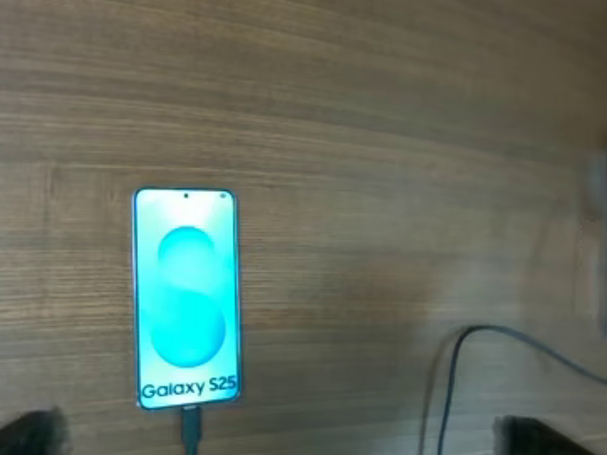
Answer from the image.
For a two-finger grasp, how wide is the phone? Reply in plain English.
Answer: The true width of the phone is 0.069 m.
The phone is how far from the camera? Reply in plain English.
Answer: The depth of the phone is 0.368 m.
